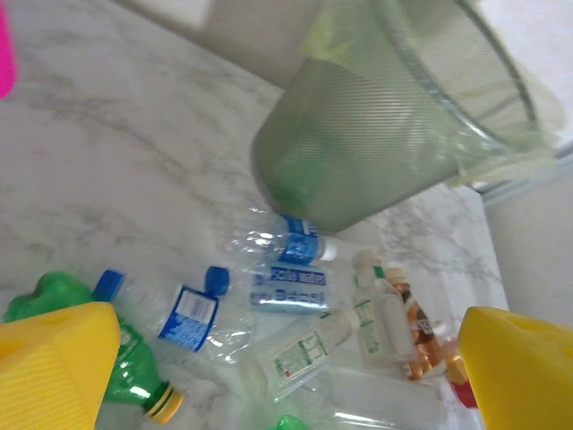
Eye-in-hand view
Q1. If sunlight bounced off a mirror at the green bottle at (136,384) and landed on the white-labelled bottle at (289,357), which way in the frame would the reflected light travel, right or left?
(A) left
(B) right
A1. B

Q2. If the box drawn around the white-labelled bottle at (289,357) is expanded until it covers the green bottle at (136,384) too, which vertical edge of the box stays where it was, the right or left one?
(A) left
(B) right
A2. B

